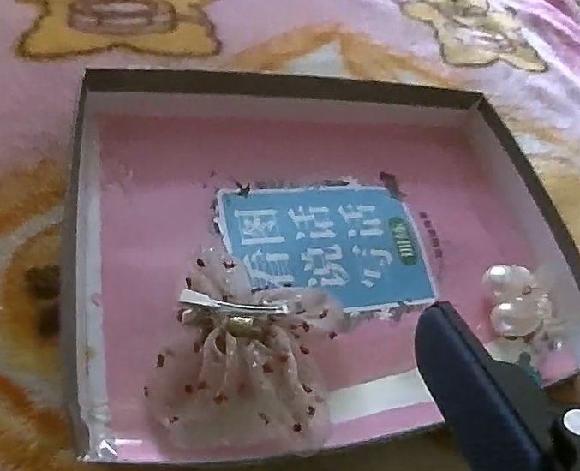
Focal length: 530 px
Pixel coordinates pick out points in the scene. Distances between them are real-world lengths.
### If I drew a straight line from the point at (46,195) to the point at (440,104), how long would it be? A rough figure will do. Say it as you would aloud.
twenty-nine centimetres

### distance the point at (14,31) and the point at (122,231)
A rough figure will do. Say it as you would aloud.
twenty centimetres

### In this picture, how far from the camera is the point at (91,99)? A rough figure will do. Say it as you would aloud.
thirty centimetres

